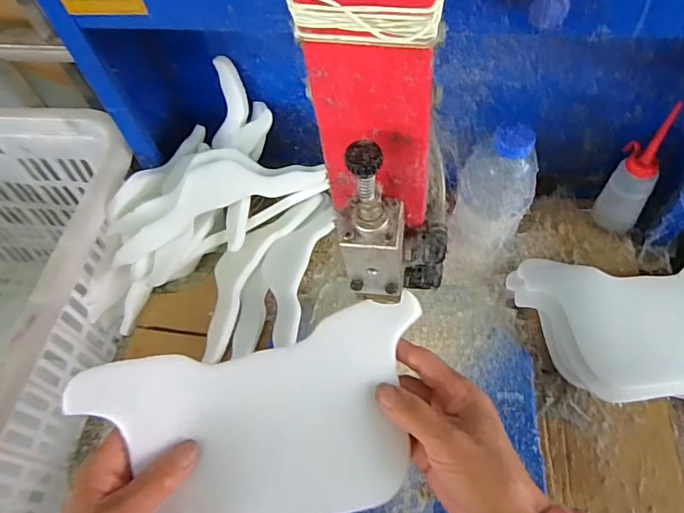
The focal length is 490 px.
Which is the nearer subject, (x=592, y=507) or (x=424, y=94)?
(x=424, y=94)

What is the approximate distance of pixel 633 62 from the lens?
510 millimetres

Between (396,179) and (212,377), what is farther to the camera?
(212,377)

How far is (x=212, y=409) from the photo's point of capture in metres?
0.373

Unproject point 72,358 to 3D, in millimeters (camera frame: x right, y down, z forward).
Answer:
(-320, 118, 604)

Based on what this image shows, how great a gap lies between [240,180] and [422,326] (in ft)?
0.938

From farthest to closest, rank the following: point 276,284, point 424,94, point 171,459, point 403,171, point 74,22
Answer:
point 276,284, point 74,22, point 171,459, point 403,171, point 424,94

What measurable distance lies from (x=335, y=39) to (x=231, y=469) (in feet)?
0.980

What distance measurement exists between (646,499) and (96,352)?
25.02 inches

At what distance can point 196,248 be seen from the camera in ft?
1.983

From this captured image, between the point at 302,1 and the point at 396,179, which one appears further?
the point at 396,179

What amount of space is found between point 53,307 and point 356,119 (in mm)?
422

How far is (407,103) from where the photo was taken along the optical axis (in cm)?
23.2

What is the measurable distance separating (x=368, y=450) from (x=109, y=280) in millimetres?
411

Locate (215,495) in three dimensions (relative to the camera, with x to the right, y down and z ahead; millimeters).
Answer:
(-86, 161, 355)

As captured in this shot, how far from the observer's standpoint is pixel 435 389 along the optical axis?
1.261 ft

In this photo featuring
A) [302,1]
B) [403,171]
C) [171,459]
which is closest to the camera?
[302,1]

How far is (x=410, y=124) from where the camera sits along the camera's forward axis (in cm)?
24.1

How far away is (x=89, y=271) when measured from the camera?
612mm

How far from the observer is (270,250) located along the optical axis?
24.36 inches

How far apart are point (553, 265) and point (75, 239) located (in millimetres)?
547

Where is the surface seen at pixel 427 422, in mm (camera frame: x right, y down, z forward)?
(61, 114, 357)

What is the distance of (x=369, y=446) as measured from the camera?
0.371 meters
